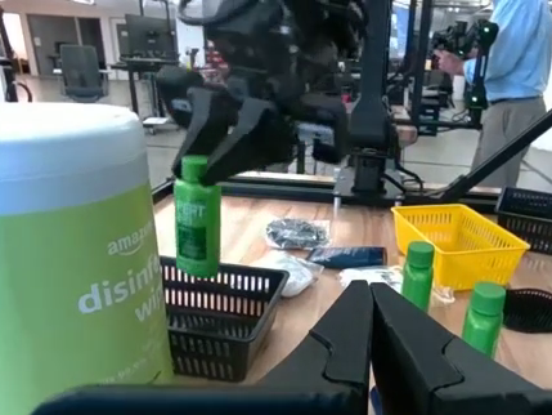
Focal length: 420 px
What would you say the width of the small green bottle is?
~3.3 centimetres.
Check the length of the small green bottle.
~9.5 centimetres.
